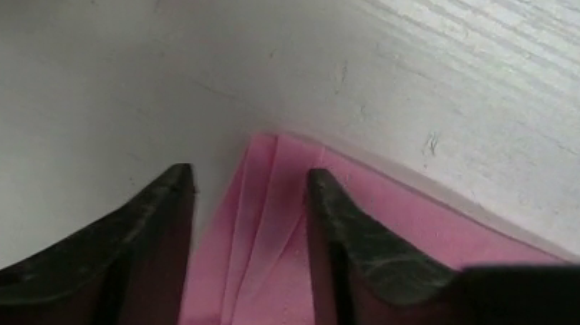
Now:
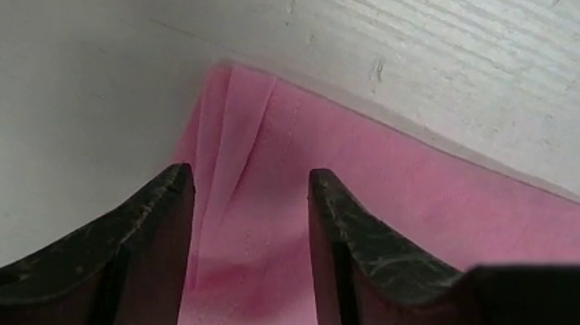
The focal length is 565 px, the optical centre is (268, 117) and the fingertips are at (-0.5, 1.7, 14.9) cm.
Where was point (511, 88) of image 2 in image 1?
[577, 169]
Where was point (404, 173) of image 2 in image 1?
[456, 255]
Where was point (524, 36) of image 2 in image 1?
out of view
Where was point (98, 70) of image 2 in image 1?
[135, 131]
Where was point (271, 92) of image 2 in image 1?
[318, 161]
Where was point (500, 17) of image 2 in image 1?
[569, 95]
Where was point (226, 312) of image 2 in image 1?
out of view
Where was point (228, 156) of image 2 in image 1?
[271, 226]
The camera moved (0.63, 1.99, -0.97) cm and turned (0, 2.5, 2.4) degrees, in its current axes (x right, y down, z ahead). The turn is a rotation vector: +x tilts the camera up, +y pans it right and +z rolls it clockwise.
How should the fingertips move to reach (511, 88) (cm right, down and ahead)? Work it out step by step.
Match in image 1: (577, 169)
Lens distortion: small
With the camera's turn undone = (577, 169) rotated by (0, -2.5, -2.4) degrees = (548, 156)
Parallax in y = 156 - 88 = 68 px
Pixels from centre = 156 - 117 = 39 px
Depth = (focal length · move down - pixels from centre · move ahead) / parallax = (565 · 1.99 - 39 · (-0.97)) / 68 = (1124.35 - (-37.83)) / 68 = 1162.18 / 68 = 17.1 cm
Right of the camera = (x - centre x) · depth / focal length = (511 - 268) · 17.1 / 565 = 7.4 cm
Down from the camera = (y - centre y) · depth / focal length = (88 - 117) · 17.1 / 565 = -0.9 cm
From the fingertips = (right, down, depth) - fingertips = (7.4, -0.9, 17.1) - (-0.5, 1.7, 14.9) = (7.9, -2.6, 2.2) cm
Between the fingers? no
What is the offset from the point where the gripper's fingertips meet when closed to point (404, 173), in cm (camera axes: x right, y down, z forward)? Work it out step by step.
Match in image 1: (456, 255)
Lens distortion: small
With the camera's turn undone = (456, 255) rotated by (0, -2.5, -2.4) degrees = (435, 246)
Parallax in y = 246 - 173 = 73 px
Pixels from centre = 246 - 117 = 129 px
Depth = (focal length · move down - pixels from centre · move ahead) / parallax = (565 · 1.99 - 129 · (-0.97)) / 73 = (1124.35 - (-125.13)) / 73 = 1249.48 / 73 = 17.1 cm
Right of the camera = (x - centre x) · depth / focal length = (404 - 268) · 17.1 / 565 = 4.1 cm
Down from the camera = (y - centre y) · depth / focal length = (173 - 117) · 17.1 / 565 = 1.7 cm
From the fingertips = (right, down, depth) - fingertips = (4.1, 1.7, 17.1) - (-0.5, 1.7, 14.9) = (4.6, 0.0, 2.2) cm
Between the fingers? maybe
